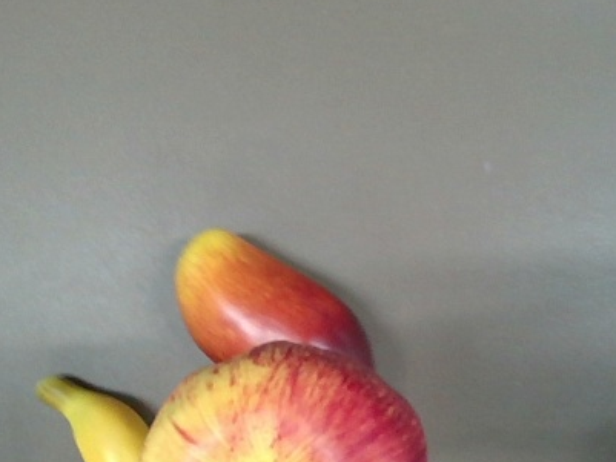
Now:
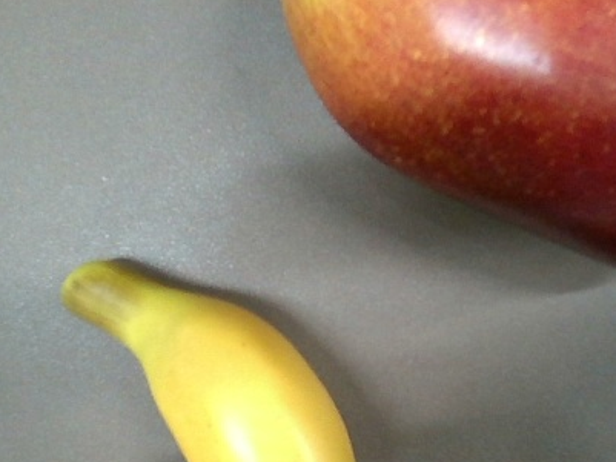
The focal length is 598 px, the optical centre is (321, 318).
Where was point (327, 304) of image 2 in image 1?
hidden
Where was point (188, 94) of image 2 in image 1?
[135, 302]
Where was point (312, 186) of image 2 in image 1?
[185, 352]
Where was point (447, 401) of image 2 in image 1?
hidden
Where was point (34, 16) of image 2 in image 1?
[71, 255]
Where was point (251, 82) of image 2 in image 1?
[164, 301]
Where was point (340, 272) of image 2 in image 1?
hidden
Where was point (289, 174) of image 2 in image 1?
[175, 344]
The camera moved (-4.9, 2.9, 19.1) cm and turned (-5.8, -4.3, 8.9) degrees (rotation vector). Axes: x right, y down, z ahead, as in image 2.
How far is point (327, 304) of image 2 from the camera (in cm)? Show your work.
In image 1: hidden, so can't triangulate
Depth by eye ≈ 16.2 cm
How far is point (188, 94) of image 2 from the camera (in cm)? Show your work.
In image 1: (135, 302)
Lens distortion: small
With the camera's turn undone = (135, 302) rotated by (5.8, 4.3, -8.9) degrees = (177, 267)
Parallax in y = 267 − 94 = 173 px
Pixels from centre = 267 − 318 = -51 px
Depth = (focal length × move down − pixels from centre × move ahead) / parallax = (598 × 2.9 − (-51) × 19.1) / 173 = (1734.2 − (-974.1)) / 173 = 2708.3 / 173 = 15.7 cm
